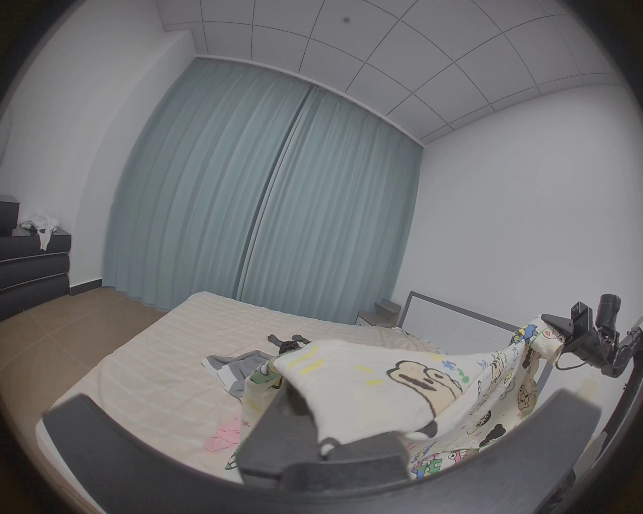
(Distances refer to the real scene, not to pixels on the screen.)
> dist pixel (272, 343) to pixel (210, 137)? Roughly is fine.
188 cm
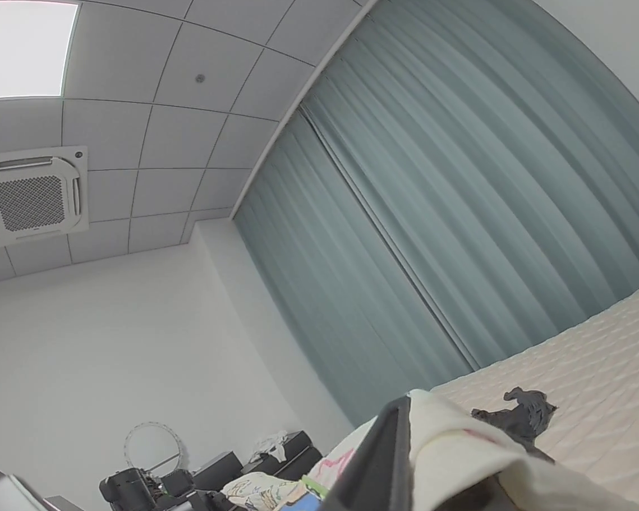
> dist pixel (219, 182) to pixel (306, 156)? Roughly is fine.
99 cm
